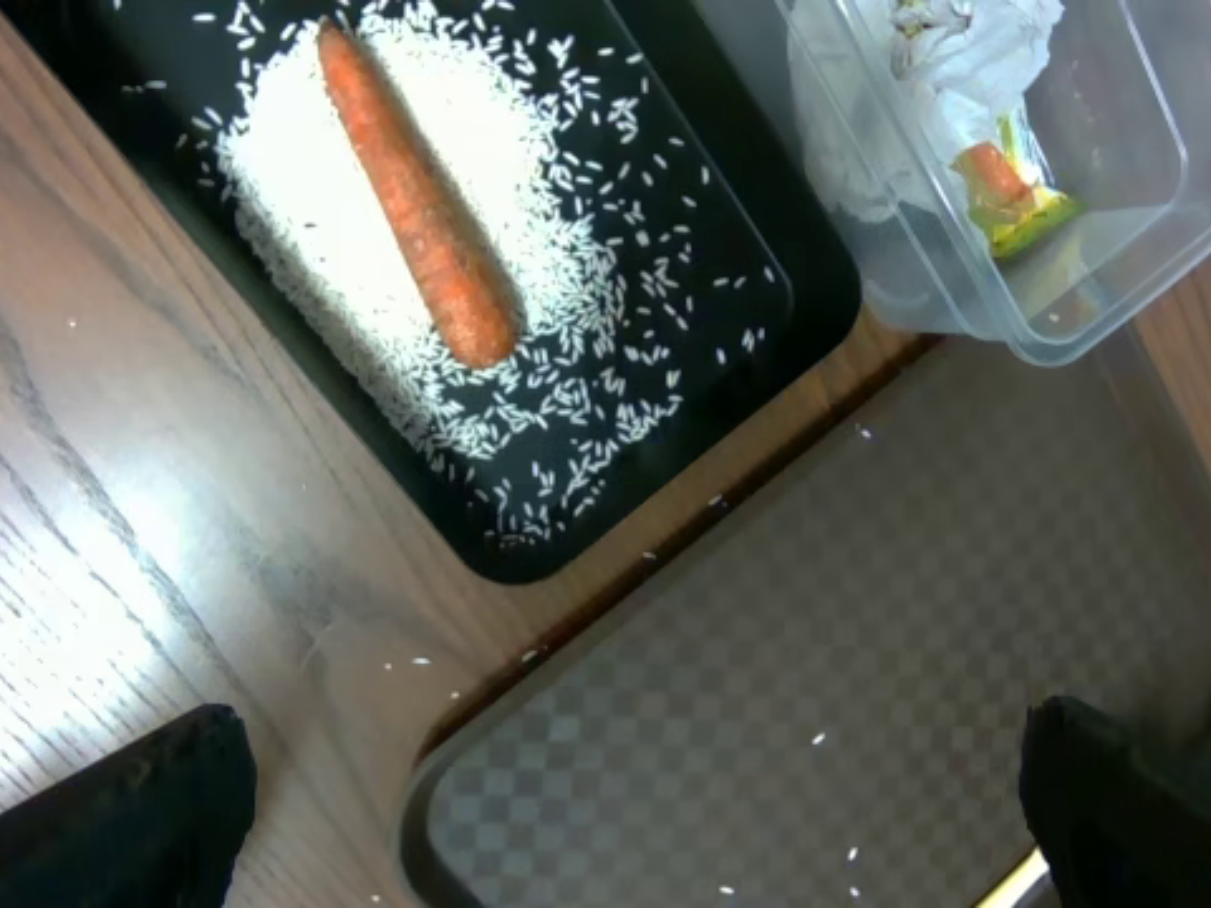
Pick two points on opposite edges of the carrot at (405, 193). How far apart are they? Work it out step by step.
Physical size ~ 2.3 cm
Opposite edges: (382, 206), (440, 175)
Apparent size = sqrt((440 - 382)**2 + (206 - 175)**2) = 66 px
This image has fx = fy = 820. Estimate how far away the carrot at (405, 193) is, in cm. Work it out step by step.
Depth = focal length * physical size / apparent size = 820 * 2.3 / 66 = 28.6 cm
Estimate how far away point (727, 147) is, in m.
0.328
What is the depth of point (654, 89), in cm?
32.4
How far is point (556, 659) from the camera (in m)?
0.344
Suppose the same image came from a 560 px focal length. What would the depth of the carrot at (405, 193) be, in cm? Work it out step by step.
Depth = focal length * physical size / apparent size = 560 * 2.3 / 66 = 19.5 cm
